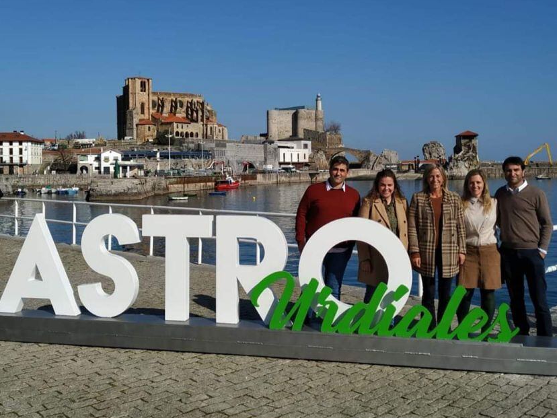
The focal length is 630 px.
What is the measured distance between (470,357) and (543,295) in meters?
0.96

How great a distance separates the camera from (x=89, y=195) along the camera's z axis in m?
66.3

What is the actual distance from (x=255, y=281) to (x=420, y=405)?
183cm

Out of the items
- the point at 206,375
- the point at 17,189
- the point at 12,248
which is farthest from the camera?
the point at 17,189

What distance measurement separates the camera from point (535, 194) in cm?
545

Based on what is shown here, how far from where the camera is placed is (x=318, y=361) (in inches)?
213

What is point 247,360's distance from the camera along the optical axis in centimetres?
540

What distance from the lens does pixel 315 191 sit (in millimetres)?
5865

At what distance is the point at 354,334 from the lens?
5322mm

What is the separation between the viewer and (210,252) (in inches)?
978

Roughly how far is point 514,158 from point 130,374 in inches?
147

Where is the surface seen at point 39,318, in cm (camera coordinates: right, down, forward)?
(-228, 104, 590)

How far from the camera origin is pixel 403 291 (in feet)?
17.3

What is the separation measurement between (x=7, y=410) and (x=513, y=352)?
3.82 meters

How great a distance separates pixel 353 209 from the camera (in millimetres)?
5847

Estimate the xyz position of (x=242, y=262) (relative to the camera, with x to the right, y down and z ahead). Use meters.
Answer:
(-1.15, 1.72, 20.05)

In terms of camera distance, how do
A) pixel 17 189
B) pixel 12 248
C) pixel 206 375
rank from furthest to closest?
pixel 17 189, pixel 12 248, pixel 206 375

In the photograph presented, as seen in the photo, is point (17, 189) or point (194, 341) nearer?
point (194, 341)

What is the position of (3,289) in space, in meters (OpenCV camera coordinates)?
(-3.76, 1.09, 8.45)

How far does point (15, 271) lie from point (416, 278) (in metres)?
10.5

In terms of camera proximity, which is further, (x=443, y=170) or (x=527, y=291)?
(x=527, y=291)

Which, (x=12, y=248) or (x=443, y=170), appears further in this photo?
(x=12, y=248)

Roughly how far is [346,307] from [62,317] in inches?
106
